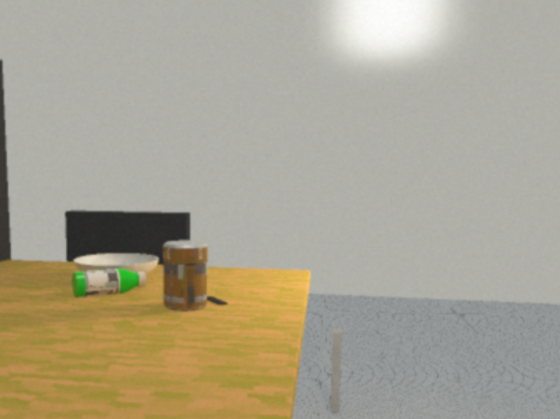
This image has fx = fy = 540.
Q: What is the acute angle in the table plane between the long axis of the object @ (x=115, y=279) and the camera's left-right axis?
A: about 33°
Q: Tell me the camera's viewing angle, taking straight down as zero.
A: about 87°
